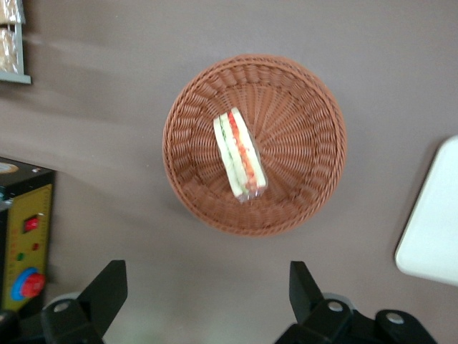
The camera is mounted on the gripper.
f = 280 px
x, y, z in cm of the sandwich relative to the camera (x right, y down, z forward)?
(1.2, -2.4, 39.9)

